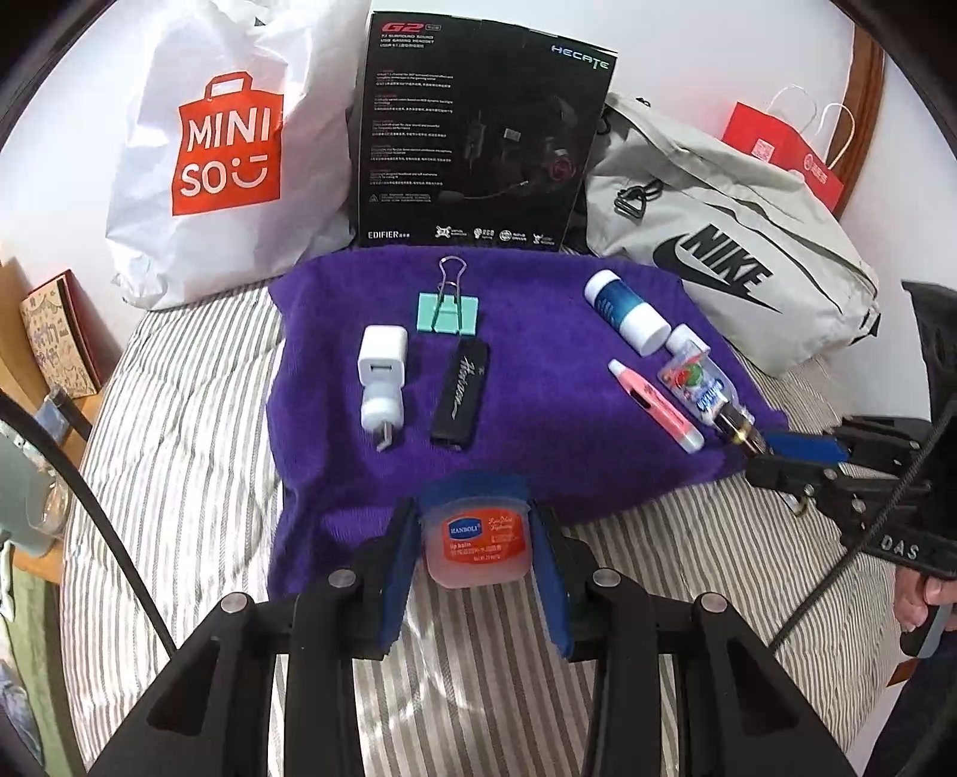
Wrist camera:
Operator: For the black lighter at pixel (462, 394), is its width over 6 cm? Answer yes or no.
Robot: No
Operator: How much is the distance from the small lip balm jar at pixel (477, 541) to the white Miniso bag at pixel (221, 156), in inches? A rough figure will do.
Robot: Around 11 in.
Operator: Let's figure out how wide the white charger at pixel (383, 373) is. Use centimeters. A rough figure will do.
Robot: Around 2 cm across.
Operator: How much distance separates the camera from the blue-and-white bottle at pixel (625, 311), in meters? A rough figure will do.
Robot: 0.27 m.
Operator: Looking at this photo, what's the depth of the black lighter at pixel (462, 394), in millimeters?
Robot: Maybe 212 mm.
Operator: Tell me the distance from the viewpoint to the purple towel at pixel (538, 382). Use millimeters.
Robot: 241 mm or so.
